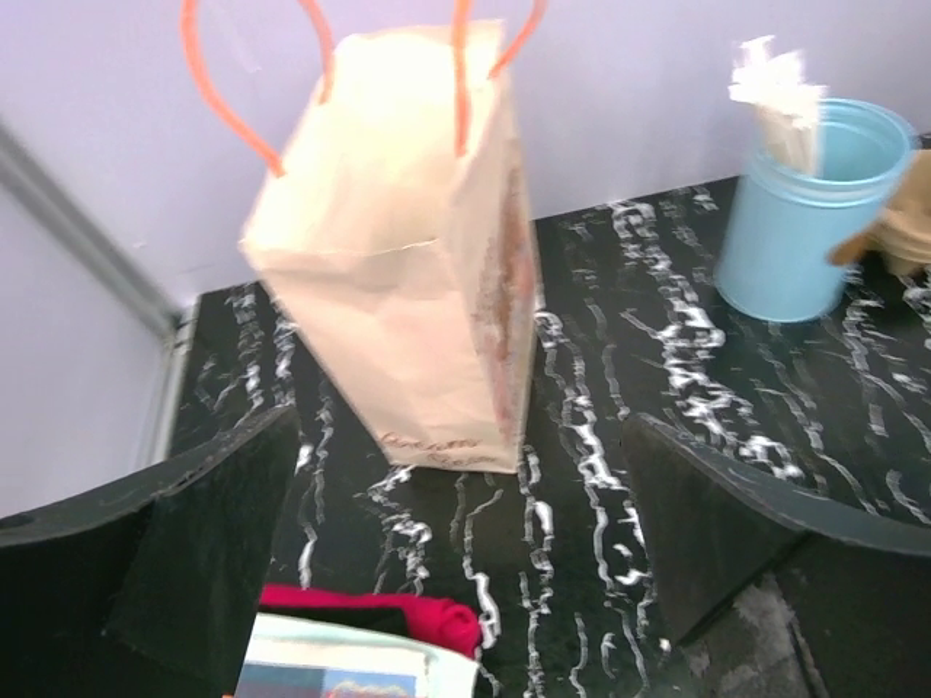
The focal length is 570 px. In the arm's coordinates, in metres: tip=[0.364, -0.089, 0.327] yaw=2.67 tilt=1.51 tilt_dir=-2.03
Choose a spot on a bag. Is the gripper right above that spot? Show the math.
Bag: at (389, 236)
Spot straight below the gripper: (538, 646)
Error right in the image ≈ -0.101 m
Error up in the image ≈ 0.309 m
Image right, in the arm's axes = (cos(yaw), sin(yaw)) = (cos(2.67), sin(2.67)) = (-0.891, 0.454)
Image up, in the arm's axes = (-sin(yaw), cos(yaw)) = (-0.454, -0.891)
Move = error right * image right + error up * image up = -0.101 * (-0.891, 0.454) + 0.309 * (-0.454, -0.891) = (-0.050, -0.321) m
Goal = tip + move = (0.364, -0.089) + (-0.050, -0.321) = (0.314, -0.410) m
Distance to move = sqrt((-0.050)^2 + (-0.321)^2) = 0.325 m
Lined up (within 0.02 m)? 0.325 >= 0.02, so no
